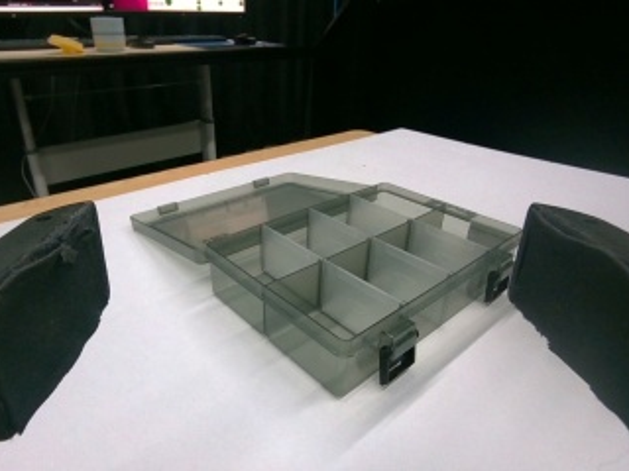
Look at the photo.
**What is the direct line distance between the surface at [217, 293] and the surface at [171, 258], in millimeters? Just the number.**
73

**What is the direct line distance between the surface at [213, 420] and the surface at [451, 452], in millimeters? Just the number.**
115

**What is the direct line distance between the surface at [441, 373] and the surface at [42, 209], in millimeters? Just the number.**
447

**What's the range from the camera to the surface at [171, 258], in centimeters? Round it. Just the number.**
35

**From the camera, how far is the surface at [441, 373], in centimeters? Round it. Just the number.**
25

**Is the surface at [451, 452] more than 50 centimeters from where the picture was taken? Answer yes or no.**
No

